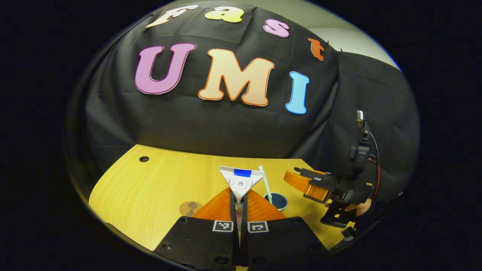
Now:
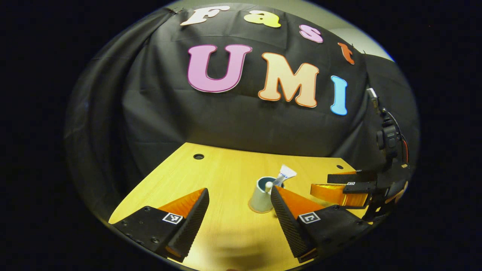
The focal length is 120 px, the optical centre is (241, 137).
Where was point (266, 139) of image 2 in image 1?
[210, 141]
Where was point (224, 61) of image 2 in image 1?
[167, 61]
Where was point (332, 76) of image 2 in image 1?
[291, 72]
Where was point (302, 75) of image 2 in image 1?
[252, 71]
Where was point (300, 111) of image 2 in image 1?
[248, 110]
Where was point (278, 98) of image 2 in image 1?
[221, 97]
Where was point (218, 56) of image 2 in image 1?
[163, 57]
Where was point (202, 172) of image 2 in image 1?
[143, 175]
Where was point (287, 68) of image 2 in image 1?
[235, 64]
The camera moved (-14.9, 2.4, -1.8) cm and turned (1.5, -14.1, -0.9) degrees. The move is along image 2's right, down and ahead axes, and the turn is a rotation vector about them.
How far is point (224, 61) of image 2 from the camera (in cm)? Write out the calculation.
In image 1: (167, 61)
Lens distortion: too large to triangulate
Depth ≈ 48.4 cm
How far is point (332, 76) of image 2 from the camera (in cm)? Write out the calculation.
In image 1: (291, 72)
Lens distortion: too large to triangulate
Depth ≈ 50.5 cm
